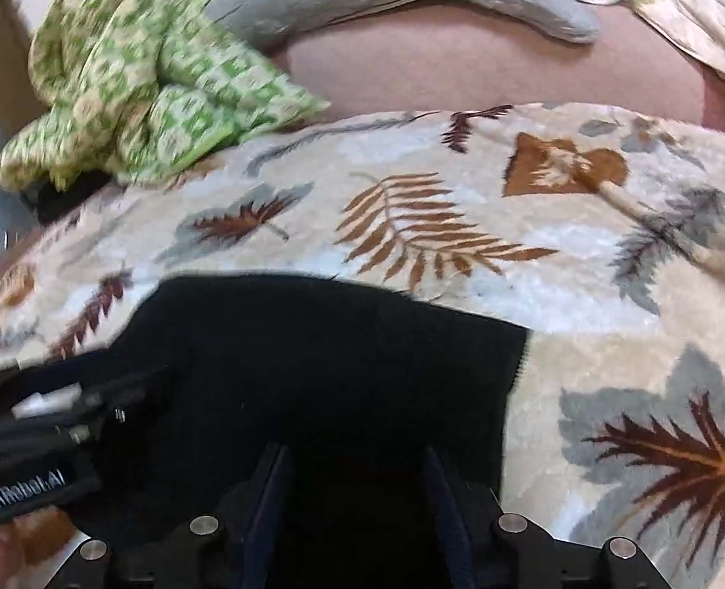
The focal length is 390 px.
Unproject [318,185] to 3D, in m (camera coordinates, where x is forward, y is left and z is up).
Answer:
(0.366, 0.042, 0.107)

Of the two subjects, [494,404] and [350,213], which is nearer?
[494,404]

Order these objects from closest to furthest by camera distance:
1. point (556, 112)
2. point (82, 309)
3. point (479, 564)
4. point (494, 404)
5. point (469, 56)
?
point (479, 564) → point (494, 404) → point (82, 309) → point (556, 112) → point (469, 56)

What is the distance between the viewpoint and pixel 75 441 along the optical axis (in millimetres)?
87

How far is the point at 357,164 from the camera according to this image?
15.00 inches

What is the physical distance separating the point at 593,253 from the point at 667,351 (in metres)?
0.089

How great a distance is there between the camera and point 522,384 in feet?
0.572

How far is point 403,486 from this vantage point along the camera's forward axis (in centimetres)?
11.9

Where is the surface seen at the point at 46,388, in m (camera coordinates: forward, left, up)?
(0.154, 0.172, -0.043)

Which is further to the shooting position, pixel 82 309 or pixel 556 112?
pixel 556 112

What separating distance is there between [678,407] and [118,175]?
0.774m

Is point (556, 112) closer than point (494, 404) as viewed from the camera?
No

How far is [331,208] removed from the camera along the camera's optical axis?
0.329 metres

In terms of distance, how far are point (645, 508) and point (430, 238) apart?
21.6 cm

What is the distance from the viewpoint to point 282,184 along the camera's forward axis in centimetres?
38.8

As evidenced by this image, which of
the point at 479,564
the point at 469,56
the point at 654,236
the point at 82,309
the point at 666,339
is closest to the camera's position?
the point at 479,564

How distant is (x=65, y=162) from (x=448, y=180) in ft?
1.915

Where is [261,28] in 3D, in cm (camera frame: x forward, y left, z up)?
(48.4, 15.0, 42.1)

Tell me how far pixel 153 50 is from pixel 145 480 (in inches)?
23.46

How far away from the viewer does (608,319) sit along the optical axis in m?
0.190

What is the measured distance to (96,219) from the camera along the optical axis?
494mm

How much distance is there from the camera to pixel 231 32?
49.1 centimetres

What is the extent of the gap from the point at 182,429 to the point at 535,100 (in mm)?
550
